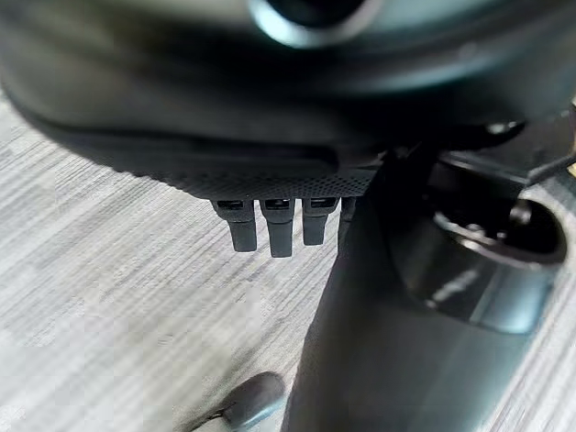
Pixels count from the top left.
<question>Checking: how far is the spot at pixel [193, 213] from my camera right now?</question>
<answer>Close to 554 millimetres.</answer>
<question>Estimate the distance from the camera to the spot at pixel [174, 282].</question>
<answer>That's 519 millimetres.</answer>
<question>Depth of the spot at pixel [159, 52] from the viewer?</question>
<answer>46 millimetres or so.</answer>
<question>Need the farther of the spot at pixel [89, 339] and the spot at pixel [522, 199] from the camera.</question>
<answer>the spot at pixel [89, 339]</answer>
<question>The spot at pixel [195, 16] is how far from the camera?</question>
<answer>It's about 42 millimetres away.</answer>
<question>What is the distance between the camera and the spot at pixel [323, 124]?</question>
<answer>56 millimetres or so.</answer>
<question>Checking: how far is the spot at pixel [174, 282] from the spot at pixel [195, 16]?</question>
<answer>Somewhere around 537 millimetres.</answer>
